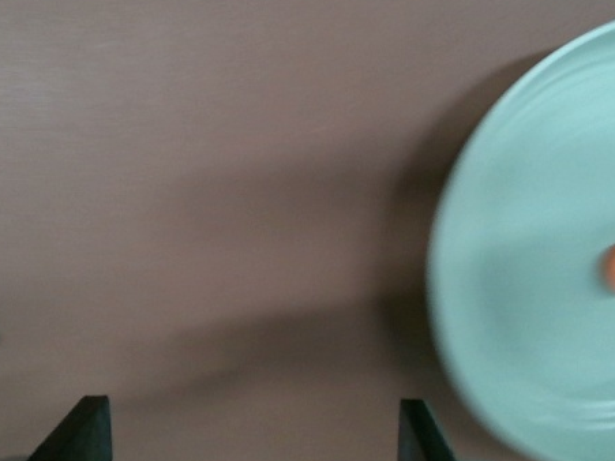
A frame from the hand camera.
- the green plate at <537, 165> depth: 23.0 cm
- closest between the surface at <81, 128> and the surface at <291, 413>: The surface at <81, 128>
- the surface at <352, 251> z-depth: 23.3 cm
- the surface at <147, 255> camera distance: 22.3 cm
